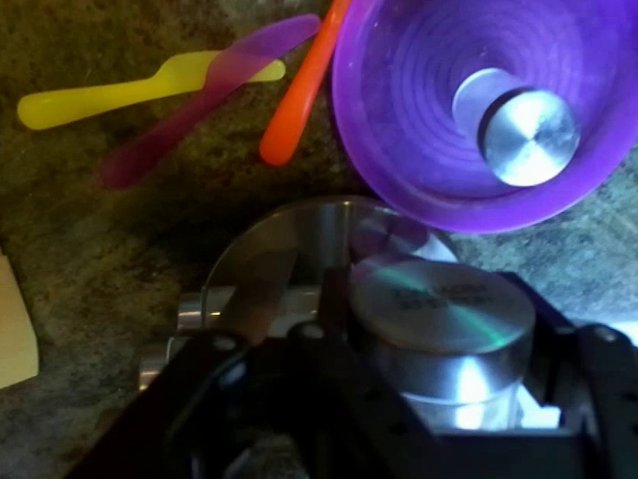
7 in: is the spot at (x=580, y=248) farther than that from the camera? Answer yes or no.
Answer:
yes
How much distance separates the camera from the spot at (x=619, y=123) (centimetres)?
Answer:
approx. 34.0 cm
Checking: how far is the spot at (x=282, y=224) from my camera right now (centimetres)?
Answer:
approx. 36.7 cm
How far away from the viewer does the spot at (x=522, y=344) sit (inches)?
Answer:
approx. 5.2 in
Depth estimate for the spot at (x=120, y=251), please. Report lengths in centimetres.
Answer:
approx. 40.5 cm
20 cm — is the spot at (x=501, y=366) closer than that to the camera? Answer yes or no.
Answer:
yes
